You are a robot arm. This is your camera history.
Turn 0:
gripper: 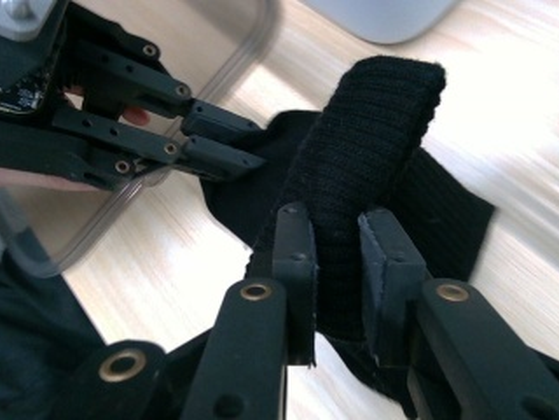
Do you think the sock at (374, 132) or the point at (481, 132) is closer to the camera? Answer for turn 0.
the sock at (374, 132)
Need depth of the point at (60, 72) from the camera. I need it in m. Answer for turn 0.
about 0.155 metres
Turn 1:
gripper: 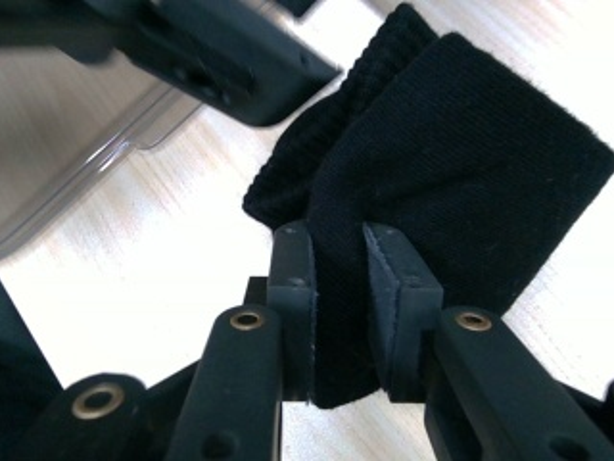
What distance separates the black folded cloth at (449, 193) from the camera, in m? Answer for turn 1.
about 0.093 metres
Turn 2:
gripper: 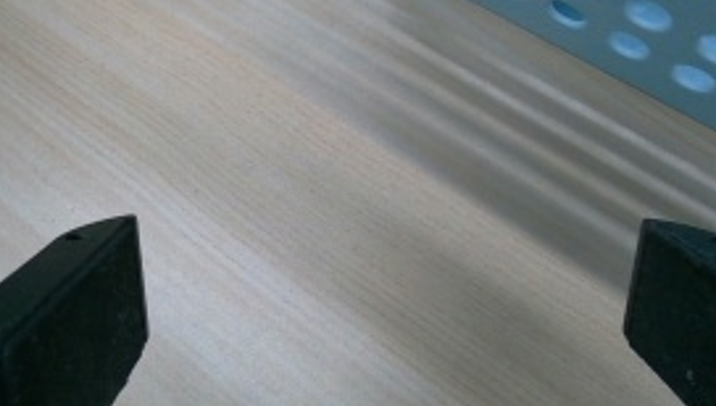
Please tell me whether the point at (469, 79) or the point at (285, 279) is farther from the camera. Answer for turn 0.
the point at (469, 79)
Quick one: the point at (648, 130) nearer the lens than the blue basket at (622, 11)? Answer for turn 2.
no
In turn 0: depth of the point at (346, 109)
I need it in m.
about 0.102 metres
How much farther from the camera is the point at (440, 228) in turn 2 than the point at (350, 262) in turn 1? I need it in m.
0.058 metres
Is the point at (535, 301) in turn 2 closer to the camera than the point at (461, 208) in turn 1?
no
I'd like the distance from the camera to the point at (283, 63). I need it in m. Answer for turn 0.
about 0.220 metres
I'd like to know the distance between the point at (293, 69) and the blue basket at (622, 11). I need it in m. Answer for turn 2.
about 0.088 metres
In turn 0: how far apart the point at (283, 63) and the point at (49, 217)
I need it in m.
about 0.180 metres
